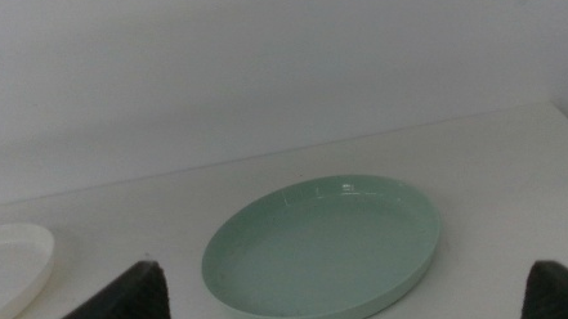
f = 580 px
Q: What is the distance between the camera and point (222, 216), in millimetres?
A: Approximately 552 mm
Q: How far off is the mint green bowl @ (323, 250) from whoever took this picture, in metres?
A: Approximately 0.456 m
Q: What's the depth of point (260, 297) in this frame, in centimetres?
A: Approximately 42.0 cm
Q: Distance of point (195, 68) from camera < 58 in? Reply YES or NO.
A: YES
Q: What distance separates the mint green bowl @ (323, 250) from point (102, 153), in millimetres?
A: Approximately 324 mm
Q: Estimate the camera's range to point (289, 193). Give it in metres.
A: Approximately 0.525 m
